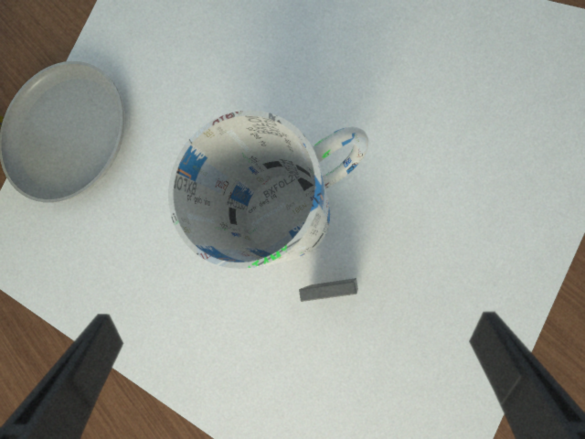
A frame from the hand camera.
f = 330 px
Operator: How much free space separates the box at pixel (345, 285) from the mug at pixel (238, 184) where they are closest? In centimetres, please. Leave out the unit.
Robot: 2.0
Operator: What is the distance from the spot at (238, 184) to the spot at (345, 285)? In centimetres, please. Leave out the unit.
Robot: 11.3
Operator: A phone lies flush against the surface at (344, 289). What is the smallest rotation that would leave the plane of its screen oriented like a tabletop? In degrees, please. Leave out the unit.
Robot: 0
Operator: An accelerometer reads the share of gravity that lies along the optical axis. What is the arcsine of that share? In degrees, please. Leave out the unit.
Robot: 76
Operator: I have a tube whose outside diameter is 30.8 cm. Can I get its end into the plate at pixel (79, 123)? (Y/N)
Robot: N
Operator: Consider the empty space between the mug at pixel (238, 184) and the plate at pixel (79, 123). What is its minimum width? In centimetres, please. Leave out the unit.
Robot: 13.5
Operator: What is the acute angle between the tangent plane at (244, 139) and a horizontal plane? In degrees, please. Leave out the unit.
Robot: 87
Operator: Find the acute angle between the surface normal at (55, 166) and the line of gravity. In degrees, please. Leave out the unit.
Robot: 0
